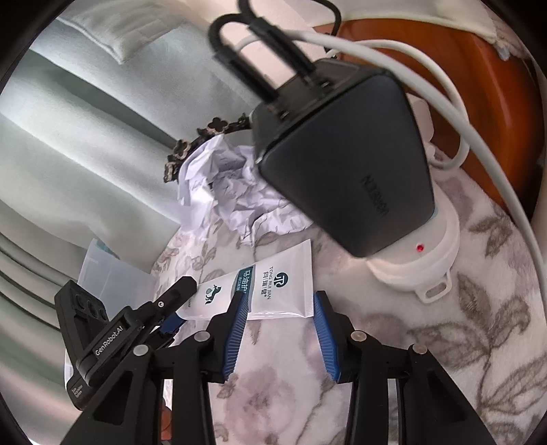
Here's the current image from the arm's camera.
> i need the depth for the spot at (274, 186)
It's about 5.0 centimeters away.
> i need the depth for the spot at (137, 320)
It's about 12.0 centimeters away.
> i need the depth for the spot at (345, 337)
It's about 7.5 centimeters away.
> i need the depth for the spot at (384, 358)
It's about 6.0 centimeters away.
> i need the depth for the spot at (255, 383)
It's about 12.6 centimeters away.
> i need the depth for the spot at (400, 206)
It's about 6.1 centimeters away.
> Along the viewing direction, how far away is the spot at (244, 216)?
It's 15.3 centimeters away.
